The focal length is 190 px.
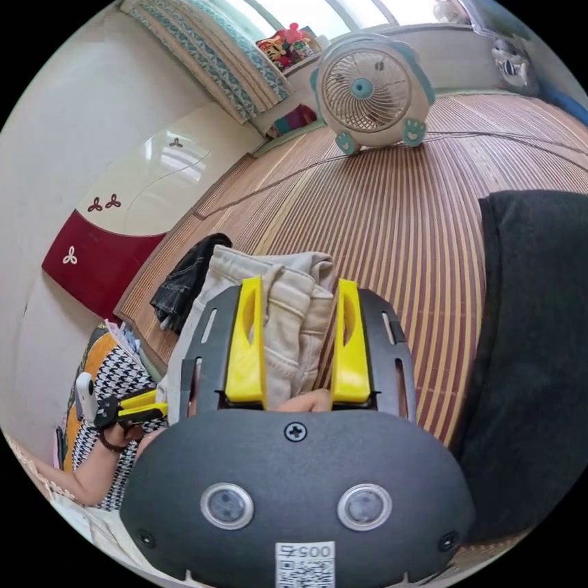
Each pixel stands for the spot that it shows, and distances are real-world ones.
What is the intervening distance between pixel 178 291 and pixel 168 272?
458 mm

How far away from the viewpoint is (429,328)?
151mm

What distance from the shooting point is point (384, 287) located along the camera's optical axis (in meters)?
0.199

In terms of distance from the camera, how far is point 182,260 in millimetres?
545

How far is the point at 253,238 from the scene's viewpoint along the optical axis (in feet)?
1.391

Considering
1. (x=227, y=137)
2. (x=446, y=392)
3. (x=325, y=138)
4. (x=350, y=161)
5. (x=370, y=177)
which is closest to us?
(x=446, y=392)

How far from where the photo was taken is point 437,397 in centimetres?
11.9

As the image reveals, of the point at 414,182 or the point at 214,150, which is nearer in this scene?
the point at 414,182

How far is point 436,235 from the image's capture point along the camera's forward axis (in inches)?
7.41

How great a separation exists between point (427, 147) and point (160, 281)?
3.511ft

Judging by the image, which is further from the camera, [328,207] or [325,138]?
[325,138]

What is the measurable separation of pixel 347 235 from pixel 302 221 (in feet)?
0.389

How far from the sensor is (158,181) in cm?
79.9

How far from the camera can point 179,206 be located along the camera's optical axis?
0.896 metres

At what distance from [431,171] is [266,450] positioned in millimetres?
405

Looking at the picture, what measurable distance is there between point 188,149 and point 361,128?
1.128 m

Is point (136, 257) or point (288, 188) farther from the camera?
point (136, 257)

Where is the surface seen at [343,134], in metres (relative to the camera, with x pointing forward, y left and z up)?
(0.366, -0.120, 0.395)

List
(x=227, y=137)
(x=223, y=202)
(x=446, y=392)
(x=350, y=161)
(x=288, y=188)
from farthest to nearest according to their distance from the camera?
(x=227, y=137) > (x=223, y=202) > (x=288, y=188) > (x=350, y=161) > (x=446, y=392)

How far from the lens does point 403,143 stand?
332mm

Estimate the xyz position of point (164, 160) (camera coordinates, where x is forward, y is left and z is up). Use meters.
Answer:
(0.803, 0.773, 0.763)

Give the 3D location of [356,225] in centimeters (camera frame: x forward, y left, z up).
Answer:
(27.2, -9.6, 10.6)

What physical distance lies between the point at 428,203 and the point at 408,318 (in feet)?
0.592
